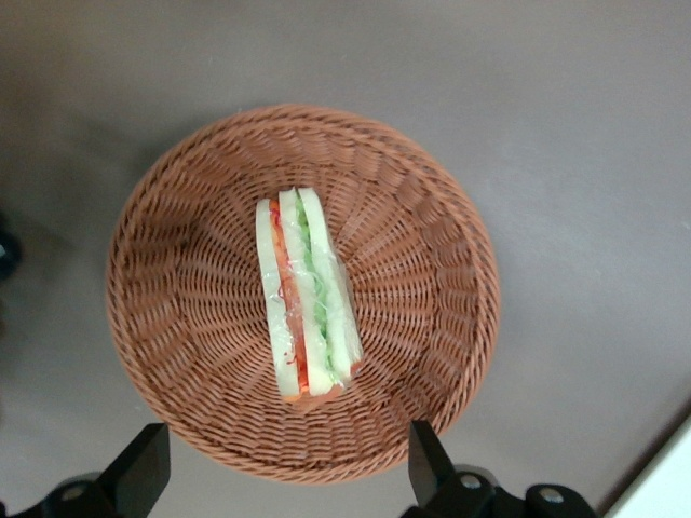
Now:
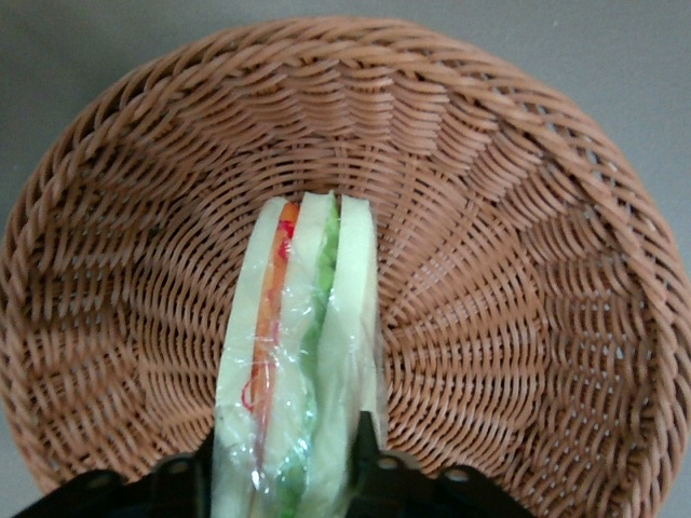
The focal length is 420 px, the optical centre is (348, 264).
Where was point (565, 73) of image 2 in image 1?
[397, 100]
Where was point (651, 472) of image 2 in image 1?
[483, 307]
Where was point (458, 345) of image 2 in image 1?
[377, 270]
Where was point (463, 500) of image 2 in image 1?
on the gripper
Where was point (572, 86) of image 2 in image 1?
[404, 106]
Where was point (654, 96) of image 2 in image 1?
[450, 102]
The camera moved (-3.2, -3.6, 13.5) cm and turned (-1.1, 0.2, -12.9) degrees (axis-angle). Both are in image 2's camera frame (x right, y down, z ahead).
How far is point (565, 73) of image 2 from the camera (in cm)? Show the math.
Match in image 1: (397, 100)
Lens distortion: small
With the camera's turn undone = (397, 100) rotated by (1.1, -0.2, 12.9) degrees = (432, 106)
Disparity in x = 432 - 565 = -133 px
Pixels from centre = 432 - 348 = 84 px
Depth = (focal length * move right - pixels from centre * move ahead) / disparity = (420 * (-3.2) - 84 * 13.5) / (-133) = (-1344 - 1134) / (-133) = -2478 / (-133) = 18.6 cm
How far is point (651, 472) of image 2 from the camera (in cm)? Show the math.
Match in image 1: (483, 307)
Lens distortion: small
With the camera's turn undone = (483, 307) rotated by (1.1, -0.2, 12.9) degrees = (469, 328)
Disparity in x = 469 - 651 = -182 px
Pixels from centre = 469 - 348 = 121 px
Depth = (focal length * move right - pixels from centre * move ahead) / disparity = (420 * (-3.2) - 121 * 13.5) / (-182) = (-1344 - 1633.5) / (-182) = -2977.5 / (-182) = 16.4 cm
